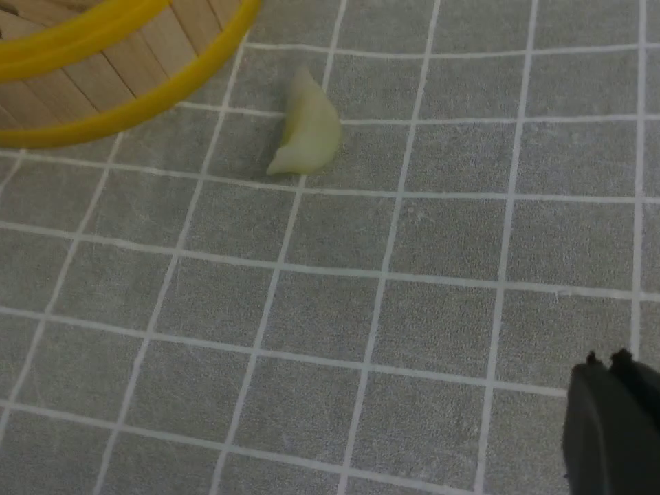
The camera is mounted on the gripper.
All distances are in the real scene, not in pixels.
Q: how far is it point (x=416, y=249) to point (x=644, y=267)
A rough figure will do.
A: I'd say 10 cm.
Q: What's the range from the camera to point (x=416, y=249)? A rough figure will do.
A: It's 28 cm away.
Q: If I drew a straight line from point (x=628, y=384) to point (x=44, y=311), how long would it be? A rough figure will do.
A: Around 27 cm, point to point.
Q: distance camera point (x=628, y=384)
A rough figure will do.
A: It's 10 cm away.
Q: Give me the depth of point (x=44, y=311). A rough figure will do.
A: It's about 30 cm away.
